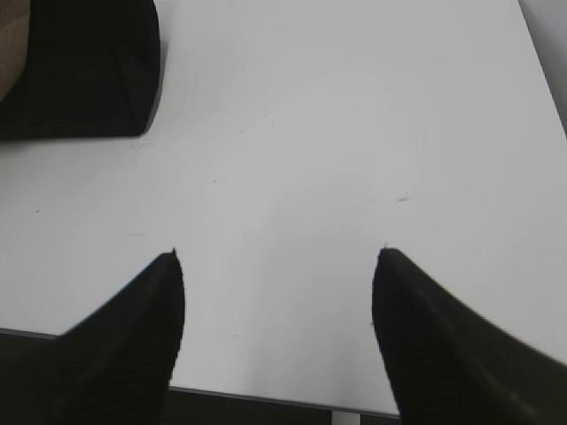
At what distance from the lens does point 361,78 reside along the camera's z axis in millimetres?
476

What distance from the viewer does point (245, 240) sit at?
35.9cm

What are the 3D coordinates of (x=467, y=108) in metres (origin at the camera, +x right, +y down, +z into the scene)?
(0.189, -0.092, 0.456)

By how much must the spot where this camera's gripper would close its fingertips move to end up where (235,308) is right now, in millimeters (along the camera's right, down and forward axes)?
(-37, 59, 205)

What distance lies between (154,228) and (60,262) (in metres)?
0.074

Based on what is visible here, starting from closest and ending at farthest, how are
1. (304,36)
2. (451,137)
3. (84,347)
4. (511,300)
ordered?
(84,347) < (511,300) < (451,137) < (304,36)

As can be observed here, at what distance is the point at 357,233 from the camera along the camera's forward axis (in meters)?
0.367

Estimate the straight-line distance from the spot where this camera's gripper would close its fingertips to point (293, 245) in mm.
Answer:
238

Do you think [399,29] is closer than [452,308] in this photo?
No

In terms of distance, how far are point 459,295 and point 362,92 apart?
23.1 cm

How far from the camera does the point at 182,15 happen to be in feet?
1.728

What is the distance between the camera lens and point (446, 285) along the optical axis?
1.127 feet

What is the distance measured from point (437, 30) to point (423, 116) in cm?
15.0

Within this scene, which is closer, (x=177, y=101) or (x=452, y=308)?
(x=452, y=308)

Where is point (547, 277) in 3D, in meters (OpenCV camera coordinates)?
(0.209, 0.065, 0.351)

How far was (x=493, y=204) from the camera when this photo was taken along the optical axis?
0.389m

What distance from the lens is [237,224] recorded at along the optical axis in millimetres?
368

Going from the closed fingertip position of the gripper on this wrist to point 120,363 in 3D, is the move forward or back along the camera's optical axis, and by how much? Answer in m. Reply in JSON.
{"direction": "back", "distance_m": 0.045}

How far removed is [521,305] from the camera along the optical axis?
33.6 cm

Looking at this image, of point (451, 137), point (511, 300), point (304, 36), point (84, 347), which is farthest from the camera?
point (304, 36)

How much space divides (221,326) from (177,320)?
0.713ft

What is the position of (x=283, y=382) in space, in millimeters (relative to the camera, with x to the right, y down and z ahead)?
(-2, 128, 299)

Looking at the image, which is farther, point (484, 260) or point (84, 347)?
point (484, 260)

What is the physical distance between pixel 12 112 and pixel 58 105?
4.2cm

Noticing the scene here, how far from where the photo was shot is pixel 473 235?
370mm

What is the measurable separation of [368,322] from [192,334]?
0.425 ft

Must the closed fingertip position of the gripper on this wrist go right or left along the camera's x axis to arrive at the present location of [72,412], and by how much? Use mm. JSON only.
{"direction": "left", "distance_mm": 27}
